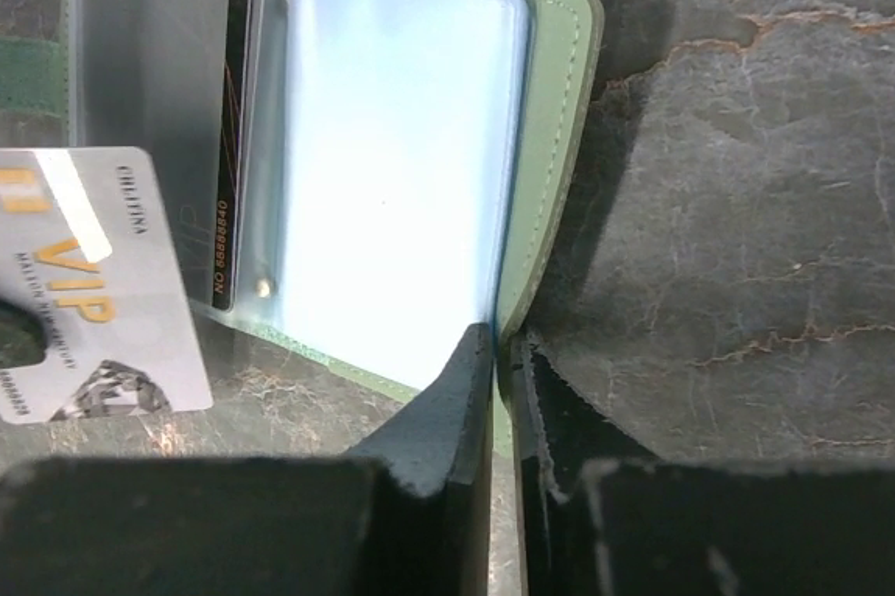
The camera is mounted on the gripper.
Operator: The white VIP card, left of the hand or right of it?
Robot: left
